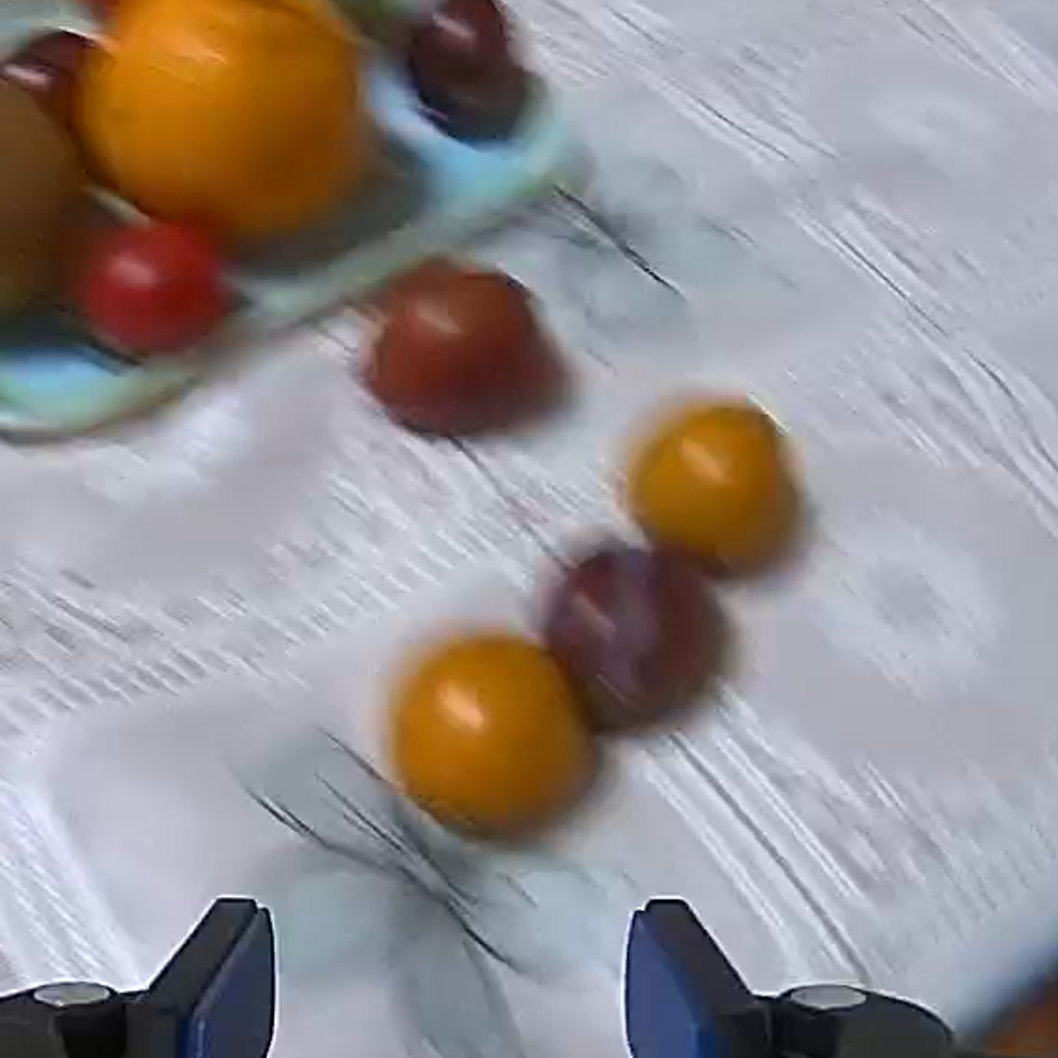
Which direction would be a mistaken instruction for sliding from the purple plum @ [631, 635] over to the dark red plum @ [454, 349] in this image, right or left?
Answer: right
For someone opposite the camera, to bring the dark red plum @ [454, 349] closer to the purple plum @ [631, 635], should I say move it to your left or right?
Answer: left
If one arm comes in from the left edge of the photo and another from the right, which arm is farther from the orange-yellow tomato @ [711, 486], right or left?
Answer: left
